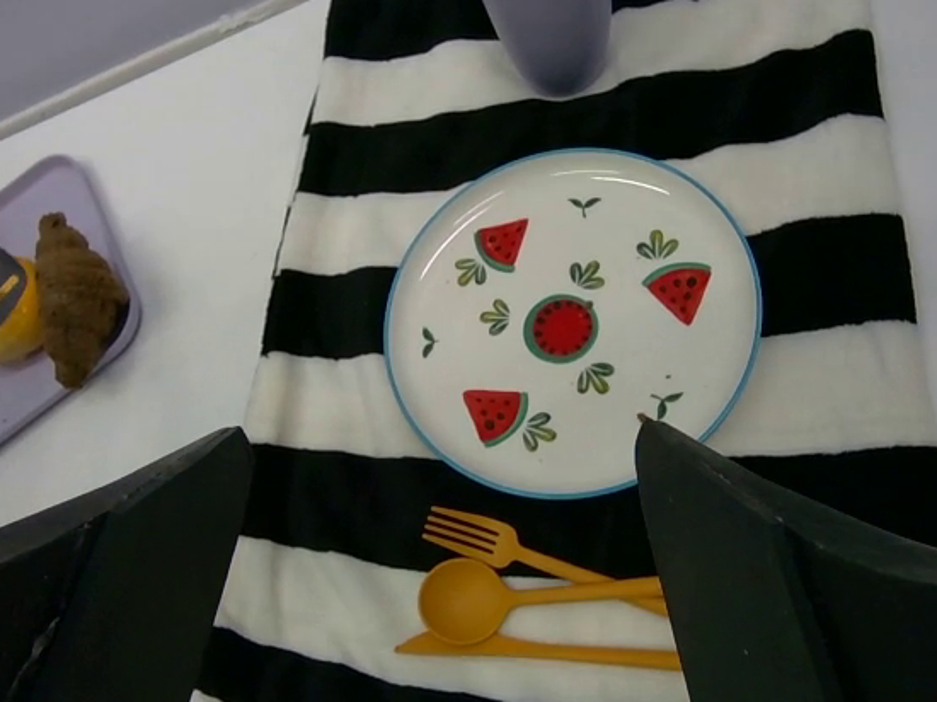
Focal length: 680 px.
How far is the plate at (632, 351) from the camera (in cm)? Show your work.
Physical size ≈ 20.4 cm
Edges: (410, 424), (733, 221)
Apparent size = √((733 − 410)² + (424 − 221)²) = 381 px
Distance from the camera = focal length × physical size ÷ apparent size = 680 × 20.4 ÷ 381 = 36.4 cm
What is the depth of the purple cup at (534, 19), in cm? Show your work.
Physical size ≈ 6.9 cm
Edges: (491, 19), (610, 19)
Apparent size = 610 − 491 = 119 px
Distance from the camera = focal length × physical size ÷ apparent size = 680 × 6.9 ÷ 119 = 39.4 cm
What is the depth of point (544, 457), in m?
0.352
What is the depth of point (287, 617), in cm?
36.4
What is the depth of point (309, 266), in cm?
43.8
